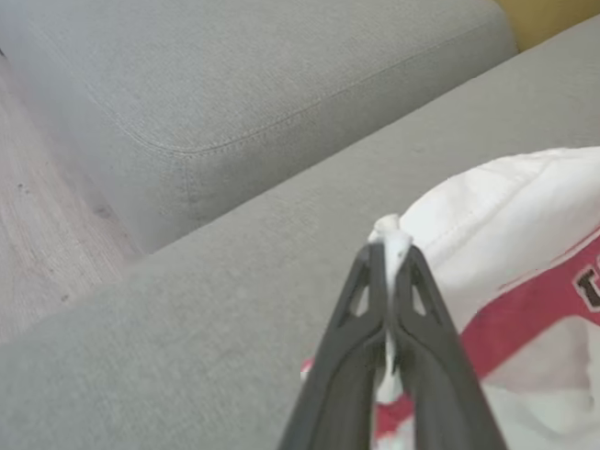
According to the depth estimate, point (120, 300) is 28.5 cm from the camera.
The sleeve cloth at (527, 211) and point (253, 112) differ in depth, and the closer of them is the sleeve cloth at (527, 211).
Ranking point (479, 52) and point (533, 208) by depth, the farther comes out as point (479, 52).
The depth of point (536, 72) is 39.4 cm.
